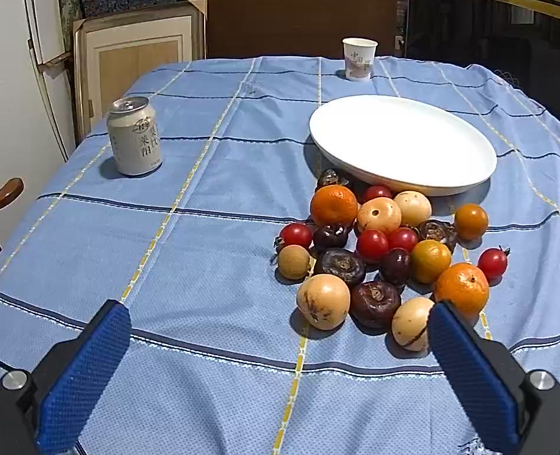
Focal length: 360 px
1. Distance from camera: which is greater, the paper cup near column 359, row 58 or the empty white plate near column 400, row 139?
Farther: the paper cup
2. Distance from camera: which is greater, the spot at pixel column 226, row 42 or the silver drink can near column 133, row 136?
Farther: the spot at pixel column 226, row 42
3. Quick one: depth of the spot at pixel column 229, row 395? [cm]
Roughly 22.6 centimeters.
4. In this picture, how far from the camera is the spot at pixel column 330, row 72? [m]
Somewhere near 0.746 meters.
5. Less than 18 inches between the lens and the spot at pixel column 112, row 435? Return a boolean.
true
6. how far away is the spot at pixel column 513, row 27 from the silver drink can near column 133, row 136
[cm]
Straight line: 165.8 centimeters.
